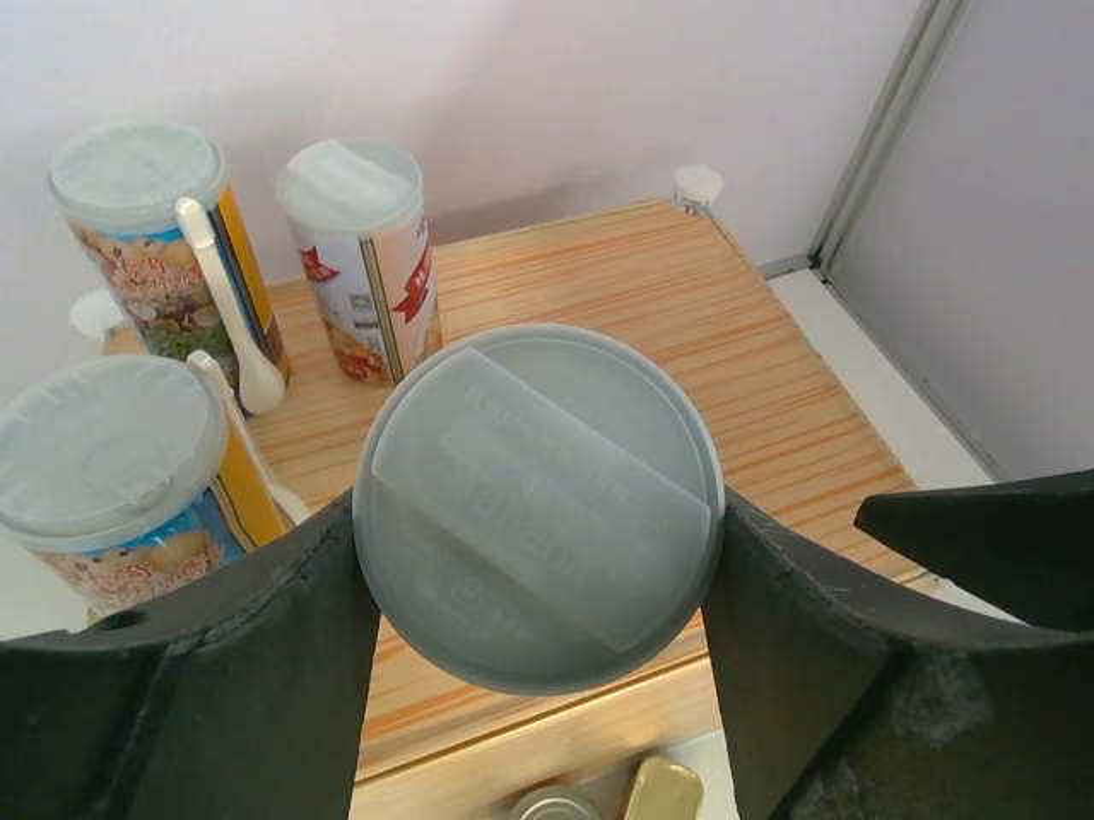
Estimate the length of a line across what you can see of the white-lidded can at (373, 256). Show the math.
Physical size ≈ 6.1 cm
Edges: (308, 279), (428, 238)
Size in pixels = √((428 − 308)² + (279 − 238)²) = 127 px
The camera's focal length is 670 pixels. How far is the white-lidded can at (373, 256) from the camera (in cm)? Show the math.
Depth = focal length × physical size ÷ size in pixels = 670 × 6.1 ÷ 127 = 32.2 cm
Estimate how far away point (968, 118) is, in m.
0.675
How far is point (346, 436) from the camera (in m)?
0.366
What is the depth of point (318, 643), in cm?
9.5
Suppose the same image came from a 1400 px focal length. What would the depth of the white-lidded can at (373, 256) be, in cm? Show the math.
Depth = focal length × physical size ÷ size in pixels = 1400 × 6.1 ÷ 127 = 67.2 cm
